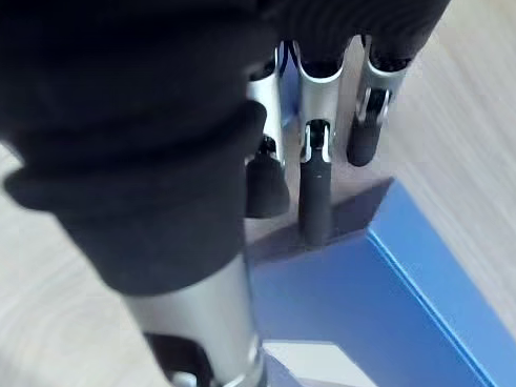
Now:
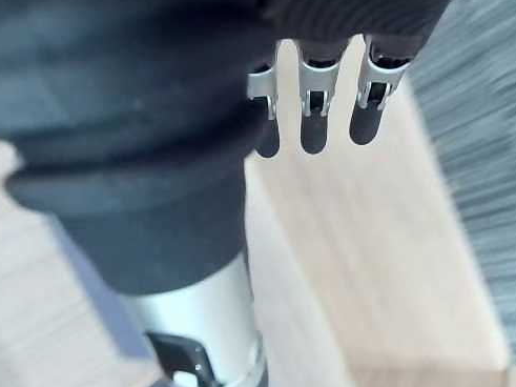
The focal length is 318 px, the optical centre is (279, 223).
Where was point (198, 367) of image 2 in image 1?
on the gripper
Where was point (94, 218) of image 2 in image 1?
on the gripper
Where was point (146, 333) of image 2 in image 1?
on the gripper
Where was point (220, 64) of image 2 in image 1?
on the gripper
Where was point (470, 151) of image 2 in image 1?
out of view
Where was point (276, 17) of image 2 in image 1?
on the gripper
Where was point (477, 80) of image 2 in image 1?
out of view
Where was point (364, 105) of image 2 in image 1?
on the gripper
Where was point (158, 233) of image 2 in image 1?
on the gripper
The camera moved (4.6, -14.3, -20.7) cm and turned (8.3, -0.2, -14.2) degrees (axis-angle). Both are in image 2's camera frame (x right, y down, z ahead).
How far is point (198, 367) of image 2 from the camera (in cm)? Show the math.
Match in image 1: it moves with the camera, so can't triangulate
Depth: about 7.2 cm
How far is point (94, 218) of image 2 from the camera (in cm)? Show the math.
Match in image 1: it moves with the camera, so can't triangulate
Depth: about 5.2 cm
